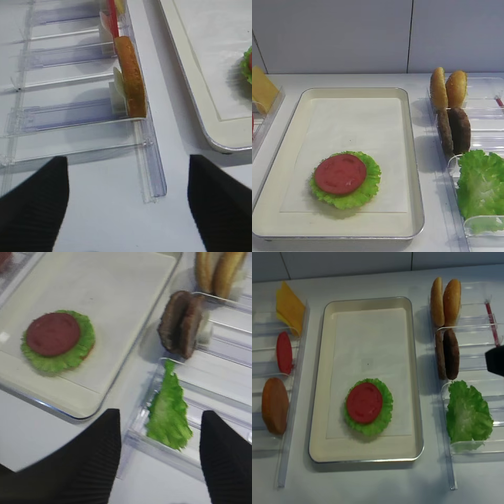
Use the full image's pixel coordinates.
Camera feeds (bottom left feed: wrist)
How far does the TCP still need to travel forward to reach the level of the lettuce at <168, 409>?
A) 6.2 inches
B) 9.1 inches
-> A
